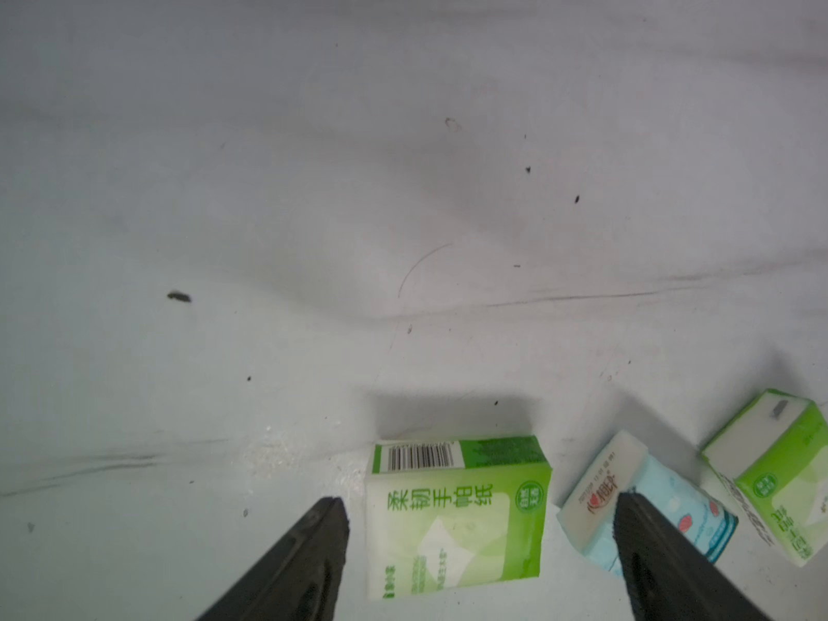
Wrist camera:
Straight-line range from the fingertips to the green packet at (455, 497): 4.2 cm.
